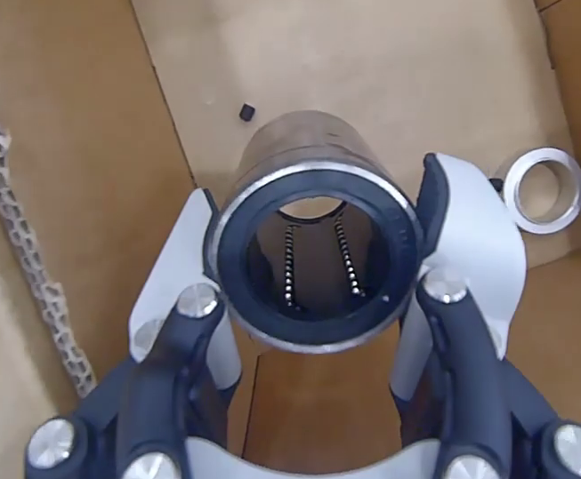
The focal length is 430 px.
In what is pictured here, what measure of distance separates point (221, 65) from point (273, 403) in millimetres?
177

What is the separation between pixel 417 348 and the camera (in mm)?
90

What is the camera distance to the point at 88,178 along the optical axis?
0.419 ft

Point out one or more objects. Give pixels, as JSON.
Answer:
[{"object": "metal cylinder bearing", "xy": [315, 248]}, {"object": "small metal ring", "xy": [545, 187]}]

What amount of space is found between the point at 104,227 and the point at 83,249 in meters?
0.015

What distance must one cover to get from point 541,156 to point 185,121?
0.650 ft

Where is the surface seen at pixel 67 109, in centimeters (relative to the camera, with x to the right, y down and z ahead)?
(-6.6, -3.8, 12.6)

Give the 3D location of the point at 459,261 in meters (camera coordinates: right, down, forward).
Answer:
(0.035, 0.005, 0.090)

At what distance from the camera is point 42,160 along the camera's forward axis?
108 millimetres

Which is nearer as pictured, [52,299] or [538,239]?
[52,299]

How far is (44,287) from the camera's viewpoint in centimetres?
9.9

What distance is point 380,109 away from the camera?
23.0 cm

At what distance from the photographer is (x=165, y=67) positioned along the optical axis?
22.6 cm

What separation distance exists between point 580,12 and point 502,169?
0.090m

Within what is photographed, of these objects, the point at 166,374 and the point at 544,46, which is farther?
the point at 544,46

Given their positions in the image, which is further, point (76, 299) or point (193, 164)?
point (193, 164)

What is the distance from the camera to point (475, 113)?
22.9 cm

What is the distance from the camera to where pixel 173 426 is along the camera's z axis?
0.071 meters
